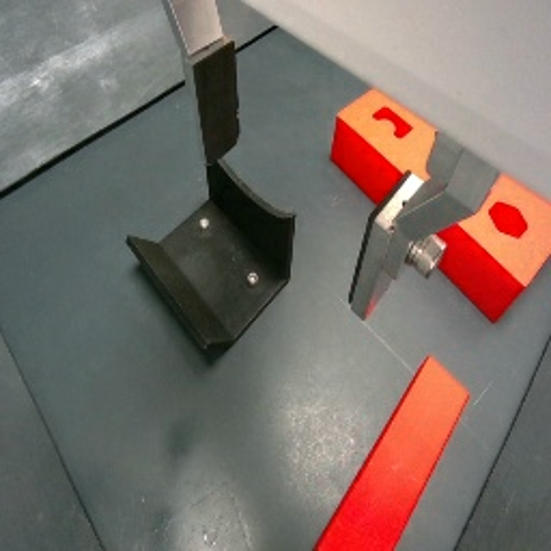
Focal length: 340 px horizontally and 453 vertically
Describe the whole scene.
A robot gripper with two metal fingers reaches over a dark grey work surface. A black bracket-like holder is fixed to the surface, with a red-orange block with cut-out shapes in its top on the right. A long red-orange bar extends out of view at the bottom.
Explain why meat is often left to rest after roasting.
Resting lets the juices settle back through the meat, so less is lost when it is carved.
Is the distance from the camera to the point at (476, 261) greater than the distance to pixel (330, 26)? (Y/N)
Y.
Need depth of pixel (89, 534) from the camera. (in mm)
232
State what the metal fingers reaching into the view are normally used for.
They are used to grasp and hold objects so a robot or tool can move them.
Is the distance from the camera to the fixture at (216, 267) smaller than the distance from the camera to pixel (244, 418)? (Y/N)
N.
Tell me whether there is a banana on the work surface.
No, there isn't.
